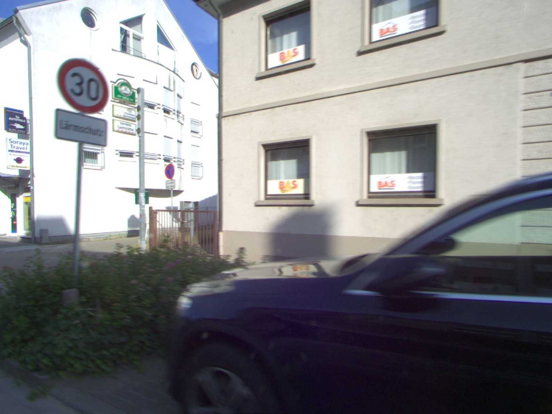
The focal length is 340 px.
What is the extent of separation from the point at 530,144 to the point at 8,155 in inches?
759

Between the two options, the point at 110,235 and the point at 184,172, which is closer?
the point at 110,235

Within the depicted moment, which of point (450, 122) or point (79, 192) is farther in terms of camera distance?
point (79, 192)

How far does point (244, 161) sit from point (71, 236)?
10.9 metres

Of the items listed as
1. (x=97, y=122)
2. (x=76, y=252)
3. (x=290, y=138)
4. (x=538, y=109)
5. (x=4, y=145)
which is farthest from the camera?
(x=4, y=145)

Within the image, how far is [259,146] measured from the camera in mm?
8788

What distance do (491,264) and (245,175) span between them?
7.01 m

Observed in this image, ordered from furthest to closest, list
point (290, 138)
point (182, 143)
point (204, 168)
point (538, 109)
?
point (204, 168) → point (182, 143) → point (290, 138) → point (538, 109)

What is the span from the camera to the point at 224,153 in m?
9.40

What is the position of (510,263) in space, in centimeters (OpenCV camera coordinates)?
(172, 40, 259)

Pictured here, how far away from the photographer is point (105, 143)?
3.97 metres

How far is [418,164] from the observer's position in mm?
7432

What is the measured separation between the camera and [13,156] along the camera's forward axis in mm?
13332

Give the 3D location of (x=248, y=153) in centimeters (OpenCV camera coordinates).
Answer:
(-73, -137, 901)

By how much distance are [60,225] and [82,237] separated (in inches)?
40.5

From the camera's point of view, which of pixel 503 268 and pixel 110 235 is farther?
pixel 110 235

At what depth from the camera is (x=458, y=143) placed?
6.61 meters

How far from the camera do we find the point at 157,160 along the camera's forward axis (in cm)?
1881

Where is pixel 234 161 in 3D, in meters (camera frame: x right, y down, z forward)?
(-1.15, -1.18, 9.24)

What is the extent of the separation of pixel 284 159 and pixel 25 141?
11.9m

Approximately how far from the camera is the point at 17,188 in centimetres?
1619

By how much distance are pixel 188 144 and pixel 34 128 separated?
9.24m

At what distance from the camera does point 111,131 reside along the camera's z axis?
4.29 metres
